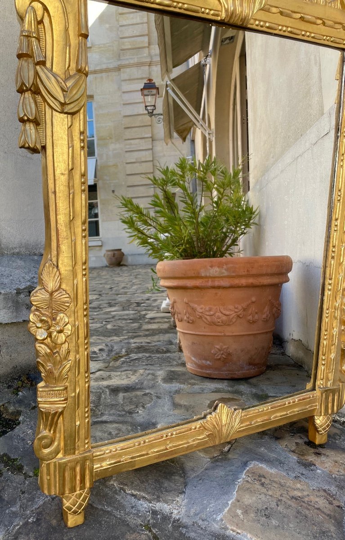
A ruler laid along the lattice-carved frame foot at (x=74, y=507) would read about 0.075 m.
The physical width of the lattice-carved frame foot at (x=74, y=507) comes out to 0.043 m.
